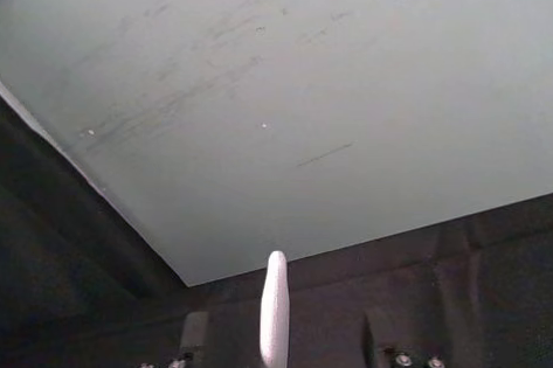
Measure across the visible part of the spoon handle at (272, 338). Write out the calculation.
Real size ≈ 1.1 cm
Endpoints: (260, 338), (289, 338)
Size in pixels = 289 - 260 = 29 px
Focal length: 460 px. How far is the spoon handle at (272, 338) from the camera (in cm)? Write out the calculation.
Distance = focal length × real size / size in pixels = 460 × 1.1 / 29 = 17.4 cm
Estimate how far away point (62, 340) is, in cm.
65.6
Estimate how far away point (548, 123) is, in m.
0.624
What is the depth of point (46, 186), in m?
0.910
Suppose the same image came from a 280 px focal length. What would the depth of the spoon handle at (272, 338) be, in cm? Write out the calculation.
Distance = focal length × real size / size in pixels = 280 × 1.1 / 29 = 10.6 cm
